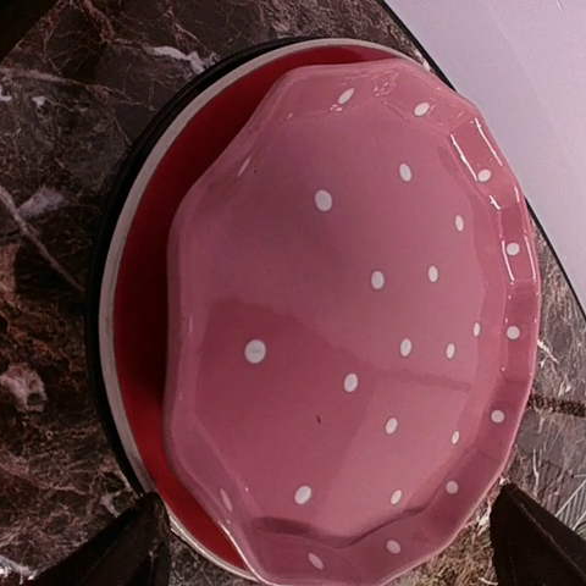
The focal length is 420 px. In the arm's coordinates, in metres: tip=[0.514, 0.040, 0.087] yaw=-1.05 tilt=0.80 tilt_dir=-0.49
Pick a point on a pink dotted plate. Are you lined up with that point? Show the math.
Pink dotted plate: at (354, 271)
Spot straight below the gripper: (266, 477)
Offset right in the picture ≈ 0.035 m
Offset up in the picture ≈ 0.061 m
Picture right, in the arm's axes = (cos(yaw), sin(yaw)) = (cos(-1.05), sin(-1.05)) = (0.498, -0.867)
Picture up, in the arm's axes = (-sin(yaw), cos(yaw)) = (0.867, 0.498)
Move = offset right × picture right + offset up × picture up = 0.035 × (0.498, -0.867) + 0.061 × (0.867, 0.498) = (0.070, 0.000) m
New position = tip + move = (0.514, 0.040) + (0.070, 0.000) = (0.584, 0.040) m
Length of the move = √(0.070² + 0.000²) = 0.070 m
Lined up (within 0.02 m)? 0.070 ≥ 0.02, so no
